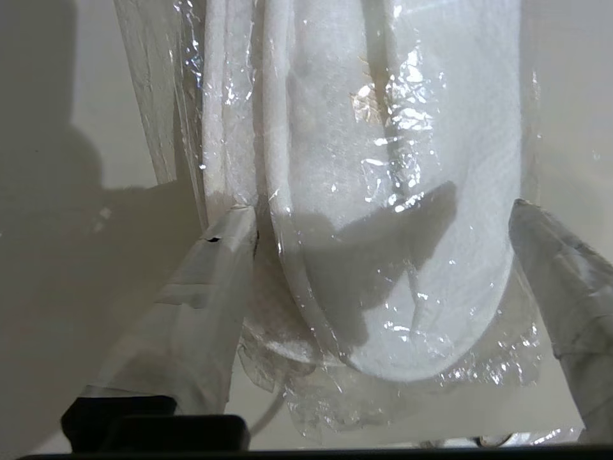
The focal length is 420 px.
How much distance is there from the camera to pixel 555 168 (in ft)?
0.759

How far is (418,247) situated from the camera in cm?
15.5

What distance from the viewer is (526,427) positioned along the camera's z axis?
0.263 m

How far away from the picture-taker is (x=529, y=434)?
0.265 m
